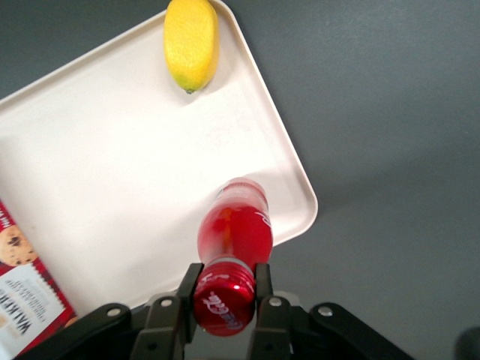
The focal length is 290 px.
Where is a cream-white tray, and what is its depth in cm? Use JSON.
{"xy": [112, 172], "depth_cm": 31.9}
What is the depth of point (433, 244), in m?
0.339
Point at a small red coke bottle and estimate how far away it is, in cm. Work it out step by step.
Location: (234, 232)
Edge pixels: (199, 255), (268, 259)
Apparent size = sqrt((268 - 199)^2 + (259 - 255)^2) = 69 px
True size: about 4.1 cm
Depth = focal length * true size / apparent size = 290 * 4.1 / 69 = 17.2 cm
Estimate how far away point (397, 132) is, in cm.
31.3
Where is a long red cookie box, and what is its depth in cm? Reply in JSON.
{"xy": [26, 289], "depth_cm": 30.9}
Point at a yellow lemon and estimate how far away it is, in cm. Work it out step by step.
Location: (191, 43)
Edge pixels: (163, 46), (219, 46)
Apparent size = 219 - 163 = 56 px
True size: about 4.9 cm
Depth = focal length * true size / apparent size = 290 * 4.9 / 56 = 25.4 cm
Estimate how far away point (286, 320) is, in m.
0.097
